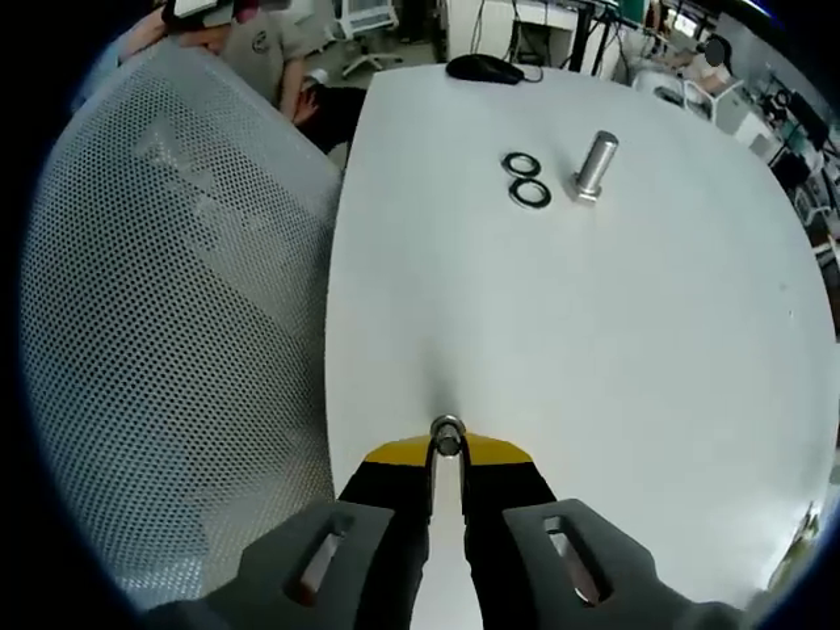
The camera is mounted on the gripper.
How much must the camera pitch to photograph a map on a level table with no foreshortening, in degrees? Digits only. 20
